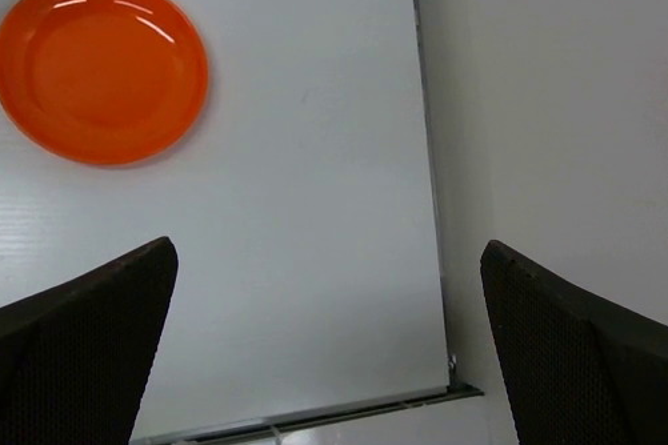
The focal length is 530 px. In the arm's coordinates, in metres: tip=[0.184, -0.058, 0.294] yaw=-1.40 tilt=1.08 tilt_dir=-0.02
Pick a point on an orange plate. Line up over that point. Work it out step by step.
Orange plate: pixel (100, 65)
Spot straight below the gripper: (221, 263)
Gap right in the image ≈ -0.099 m
Gap up in the image ≈ 0.149 m
Image right, in the arm's axes = (cos(yaw), sin(yaw)) = (cos(-1.40), sin(-1.40)) = (0.170, -0.985)
Image up, in the arm's axes = (-sin(yaw), cos(yaw)) = (0.985, 0.170)
Move = gap right · image right + gap up · image up = -0.099 · (0.170, -0.985) + 0.149 · (0.985, 0.170) = (0.130, 0.123) m
Target = tip + move = (0.184, -0.058) + (0.130, 0.123) = (0.314, 0.065) m
Length of the move = √(0.130² + 0.123²) = 0.179 m
Already lined up (within 0.02 m)? 0.179 ≥ 0.02, so no
